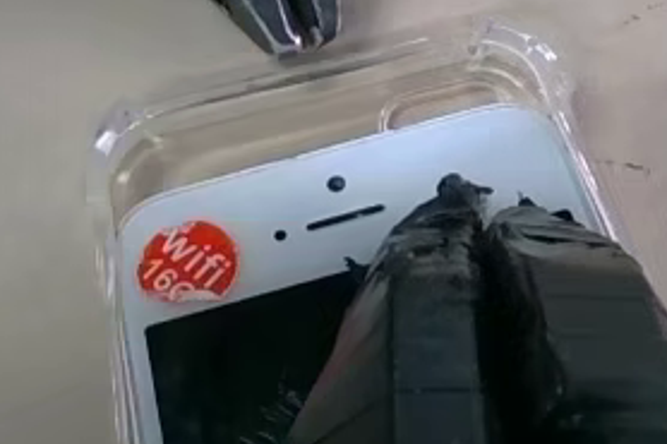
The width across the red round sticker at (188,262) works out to ten millimetres.
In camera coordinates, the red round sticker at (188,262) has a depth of one hundred millimetres.
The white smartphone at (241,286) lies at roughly one hundred millimetres from the camera.
